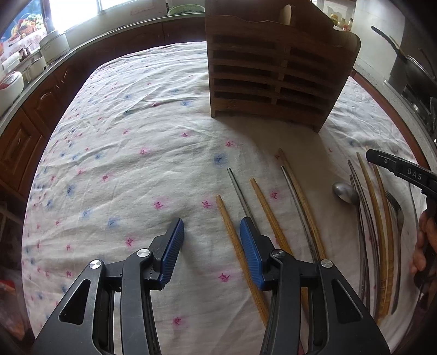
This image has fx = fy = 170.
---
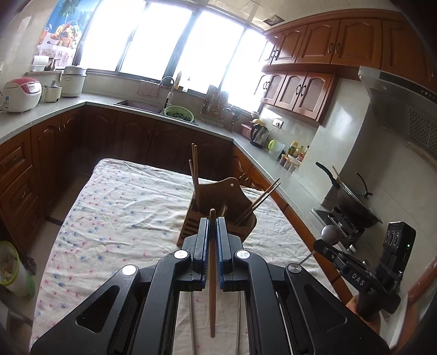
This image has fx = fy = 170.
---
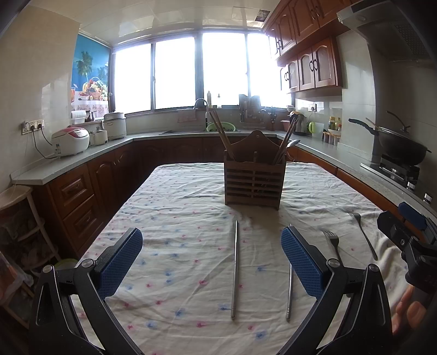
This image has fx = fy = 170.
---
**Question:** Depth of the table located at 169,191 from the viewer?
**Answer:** 50.6 centimeters

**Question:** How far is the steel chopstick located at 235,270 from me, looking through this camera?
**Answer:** 23.3 centimeters

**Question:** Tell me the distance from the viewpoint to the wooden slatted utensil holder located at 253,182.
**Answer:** 39.0 centimeters

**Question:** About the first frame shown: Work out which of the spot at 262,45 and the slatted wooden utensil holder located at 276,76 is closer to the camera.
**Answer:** The spot at 262,45

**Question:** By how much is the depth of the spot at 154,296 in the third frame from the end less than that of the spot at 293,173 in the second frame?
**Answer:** 106.7 centimeters

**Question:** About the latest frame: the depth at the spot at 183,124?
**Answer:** 200.7 centimeters

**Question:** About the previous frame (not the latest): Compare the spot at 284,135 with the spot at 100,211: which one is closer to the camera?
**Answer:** The spot at 100,211

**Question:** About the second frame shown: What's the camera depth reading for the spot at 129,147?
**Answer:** 136.8 centimeters

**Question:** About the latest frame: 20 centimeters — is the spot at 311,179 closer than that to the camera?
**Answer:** No

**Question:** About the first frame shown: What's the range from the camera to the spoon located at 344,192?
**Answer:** 12.9 centimeters

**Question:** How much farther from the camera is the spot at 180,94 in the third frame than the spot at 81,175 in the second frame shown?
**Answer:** 73.1 centimeters

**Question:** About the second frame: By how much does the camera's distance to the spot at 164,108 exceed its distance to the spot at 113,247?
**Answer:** 132.5 centimeters

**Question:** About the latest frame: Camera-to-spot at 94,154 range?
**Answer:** 97.5 centimeters

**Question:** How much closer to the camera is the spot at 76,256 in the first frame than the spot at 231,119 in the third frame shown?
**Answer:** 183.7 centimeters

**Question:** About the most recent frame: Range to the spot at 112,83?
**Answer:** 192.2 centimeters

